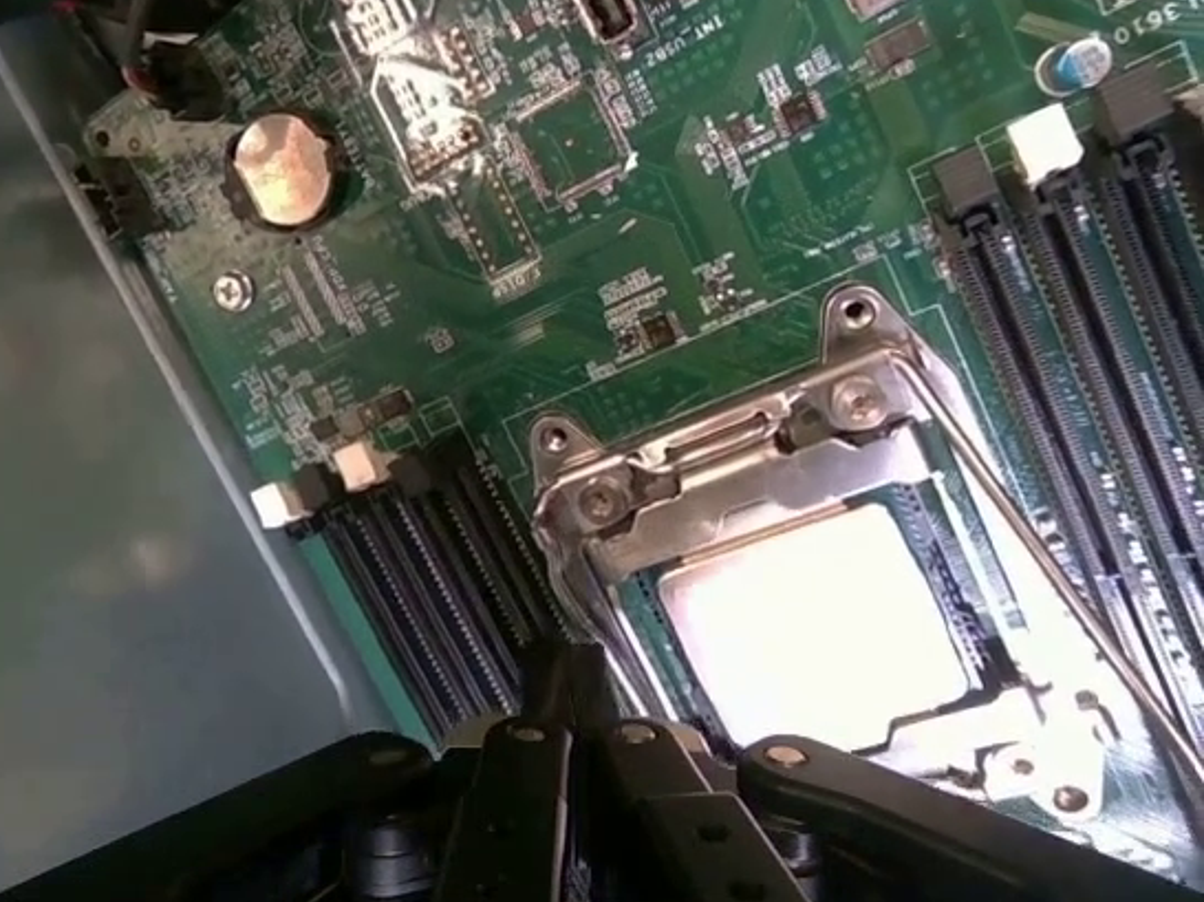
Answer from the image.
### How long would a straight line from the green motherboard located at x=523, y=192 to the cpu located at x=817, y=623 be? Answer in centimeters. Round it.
9 cm

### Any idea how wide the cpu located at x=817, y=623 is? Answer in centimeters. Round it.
4 cm

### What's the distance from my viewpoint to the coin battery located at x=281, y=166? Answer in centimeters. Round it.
16 cm

